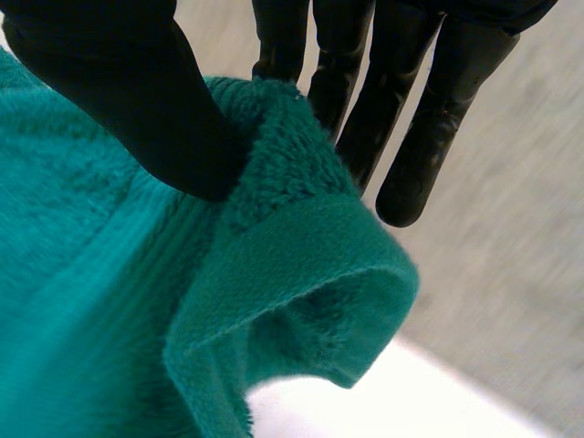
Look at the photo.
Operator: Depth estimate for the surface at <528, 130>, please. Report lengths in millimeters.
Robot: 473 mm
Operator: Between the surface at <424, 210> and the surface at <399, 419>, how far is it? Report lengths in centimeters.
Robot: 28.9 cm
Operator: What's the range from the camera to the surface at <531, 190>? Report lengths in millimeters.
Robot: 474 mm
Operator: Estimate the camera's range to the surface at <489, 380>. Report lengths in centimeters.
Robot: 50.3 cm
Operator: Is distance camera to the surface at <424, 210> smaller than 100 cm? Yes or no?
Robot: yes
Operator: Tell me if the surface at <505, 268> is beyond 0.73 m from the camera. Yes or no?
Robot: no
